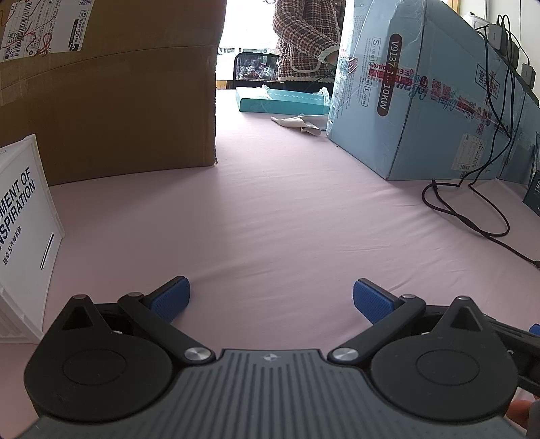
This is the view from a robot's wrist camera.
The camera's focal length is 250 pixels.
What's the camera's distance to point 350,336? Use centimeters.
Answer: It's 13.8 centimeters away.
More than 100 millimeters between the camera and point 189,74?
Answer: Yes
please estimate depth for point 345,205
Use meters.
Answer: Roughly 0.261 meters from the viewpoint.
